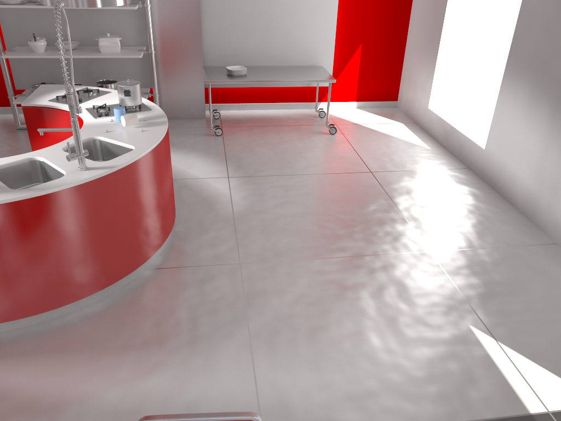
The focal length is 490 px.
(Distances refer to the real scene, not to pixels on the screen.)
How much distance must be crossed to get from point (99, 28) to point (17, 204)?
3930 mm

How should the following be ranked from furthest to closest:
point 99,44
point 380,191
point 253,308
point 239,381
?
point 99,44 > point 380,191 > point 253,308 > point 239,381

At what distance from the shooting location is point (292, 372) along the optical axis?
2.72 meters

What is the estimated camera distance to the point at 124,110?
3.56 meters

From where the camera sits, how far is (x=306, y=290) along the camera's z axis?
132 inches

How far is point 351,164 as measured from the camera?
208 inches

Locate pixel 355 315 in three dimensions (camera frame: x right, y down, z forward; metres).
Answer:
(0.49, 0.68, 3.15)

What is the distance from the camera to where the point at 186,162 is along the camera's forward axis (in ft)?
17.1

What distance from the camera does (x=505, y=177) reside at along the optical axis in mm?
4636

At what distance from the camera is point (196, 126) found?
6182mm

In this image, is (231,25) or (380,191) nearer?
(380,191)

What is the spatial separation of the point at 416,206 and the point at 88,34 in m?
4.32

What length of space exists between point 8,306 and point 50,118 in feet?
5.92

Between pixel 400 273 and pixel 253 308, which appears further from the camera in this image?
pixel 400 273

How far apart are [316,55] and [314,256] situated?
3.54 m

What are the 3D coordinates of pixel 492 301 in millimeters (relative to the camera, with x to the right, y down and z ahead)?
(1451, 620, 3320)

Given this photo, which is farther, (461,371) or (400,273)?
(400,273)

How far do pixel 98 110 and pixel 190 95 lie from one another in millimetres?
2553

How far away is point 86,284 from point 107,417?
912mm

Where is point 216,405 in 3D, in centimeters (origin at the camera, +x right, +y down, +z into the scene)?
(-33, 101, 251)

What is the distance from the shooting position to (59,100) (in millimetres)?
4054

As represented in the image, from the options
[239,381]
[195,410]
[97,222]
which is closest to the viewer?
[195,410]

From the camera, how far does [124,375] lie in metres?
2.67
